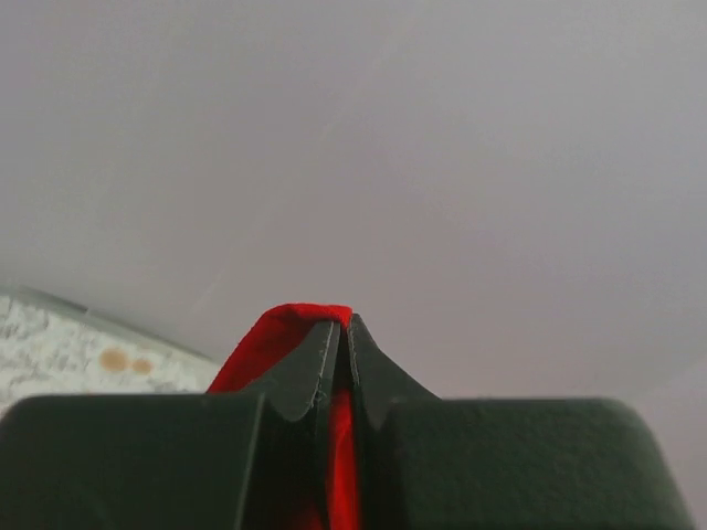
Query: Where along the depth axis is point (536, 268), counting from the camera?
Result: approx. 67cm
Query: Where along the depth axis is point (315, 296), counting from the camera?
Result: approx. 68cm
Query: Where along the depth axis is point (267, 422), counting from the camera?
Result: approx. 4cm
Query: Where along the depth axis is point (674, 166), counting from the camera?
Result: approx. 57cm
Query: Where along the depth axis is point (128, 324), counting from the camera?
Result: approx. 68cm
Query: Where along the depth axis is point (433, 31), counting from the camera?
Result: approx. 46cm
